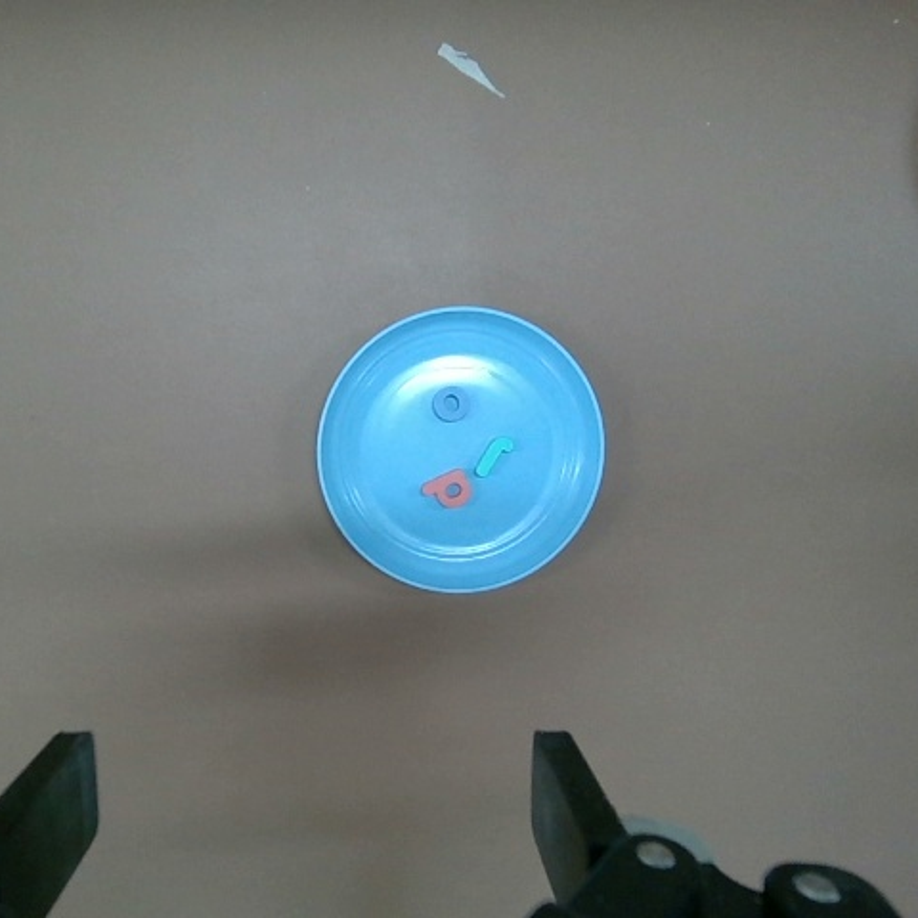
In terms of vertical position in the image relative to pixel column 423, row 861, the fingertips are further up.
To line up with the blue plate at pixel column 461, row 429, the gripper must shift right.
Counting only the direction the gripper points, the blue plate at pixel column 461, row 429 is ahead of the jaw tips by 368 mm.
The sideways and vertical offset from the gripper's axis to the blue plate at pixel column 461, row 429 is 79 mm right and 57 mm up.
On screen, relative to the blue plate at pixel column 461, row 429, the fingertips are lower.
